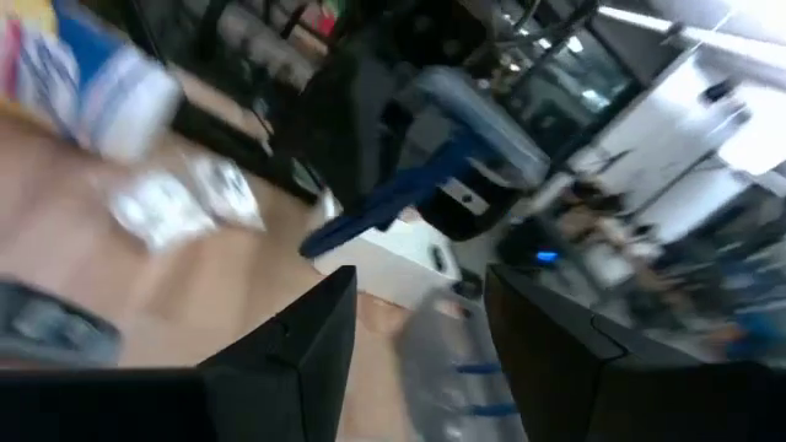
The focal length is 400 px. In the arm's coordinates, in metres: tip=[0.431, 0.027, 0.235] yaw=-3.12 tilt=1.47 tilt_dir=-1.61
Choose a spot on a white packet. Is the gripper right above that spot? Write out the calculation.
White packet: pixel (156, 209)
Going straight down, the gripper lands: below the picture
Offset right in the picture ≈ -0.135 m
Offset up in the picture ≈ 0.239 m
Picture right, in the arm's axes = (cos(yaw), sin(yaw)) = (cos(-3.12), sin(-3.12)) = (-1.000, -0.022)
Picture up, in the arm's axes = (-sin(yaw), cos(yaw)) = (0.022, -1.000)
Move = offset right · picture right + offset up · picture up = -0.135 · (-1.000, -0.022) + 0.239 · (0.022, -1.000) = (0.140, -0.236) m
New position = tip + move = (0.431, 0.027) + (0.140, -0.236) = (0.571, -0.209) m
Length of the move = √(0.140² + (-0.236)²) = 0.274 m
Lined up (within 0.02 m)? 0.274 ≥ 0.02, so no
